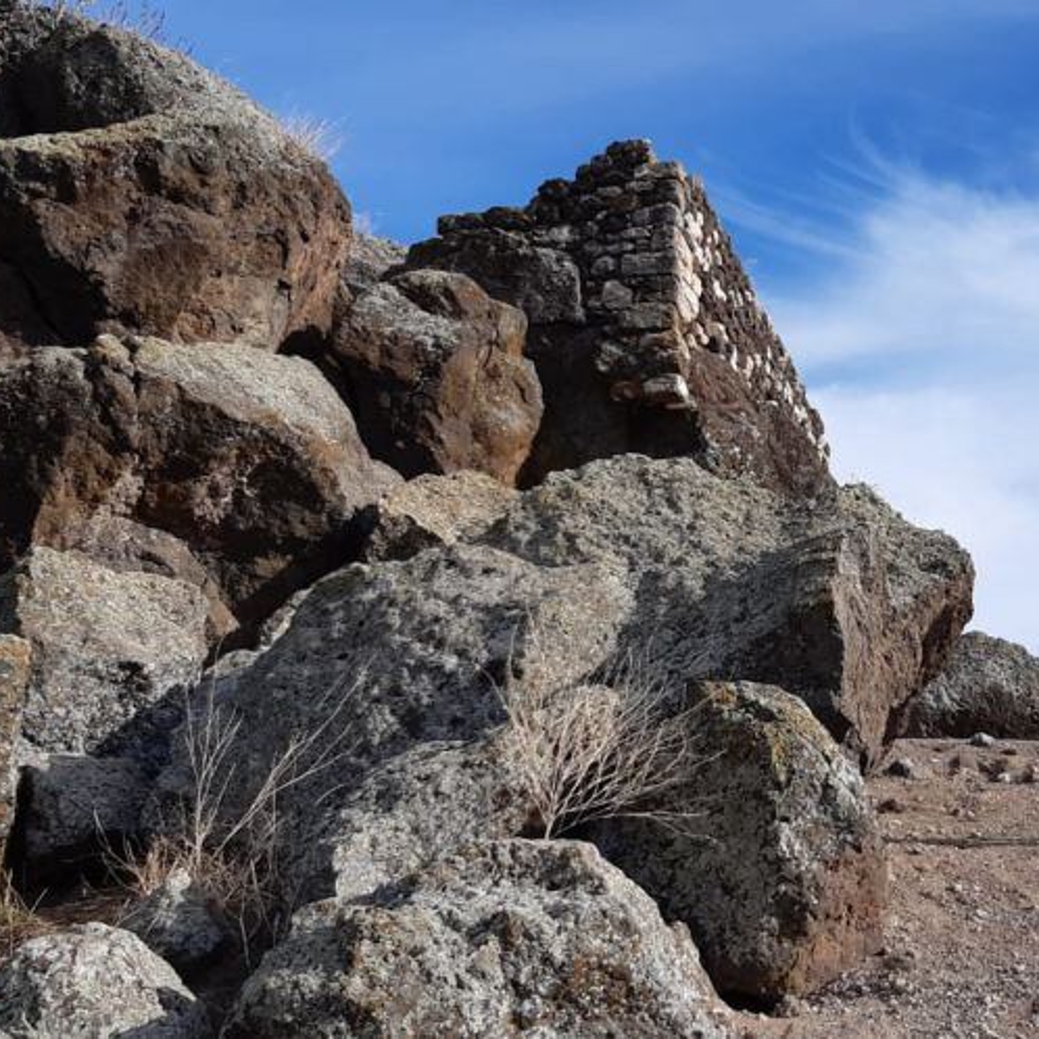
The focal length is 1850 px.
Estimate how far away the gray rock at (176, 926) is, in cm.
496.1
